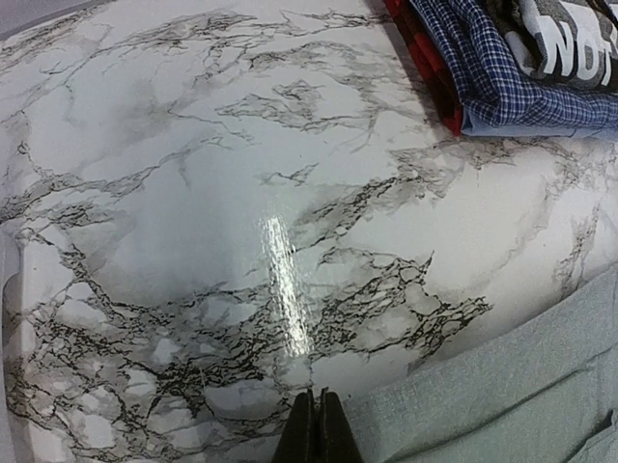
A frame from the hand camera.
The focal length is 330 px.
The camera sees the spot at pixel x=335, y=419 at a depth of 0.08m.
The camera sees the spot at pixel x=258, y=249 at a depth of 0.18m.
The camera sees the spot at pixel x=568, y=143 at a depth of 0.26m.
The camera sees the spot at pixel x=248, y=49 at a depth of 0.21m.
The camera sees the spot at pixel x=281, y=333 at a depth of 0.17m.
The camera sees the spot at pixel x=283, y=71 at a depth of 0.21m.
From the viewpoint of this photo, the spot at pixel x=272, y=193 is 0.18m away.
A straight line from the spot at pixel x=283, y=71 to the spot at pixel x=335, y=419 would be 0.21m long.
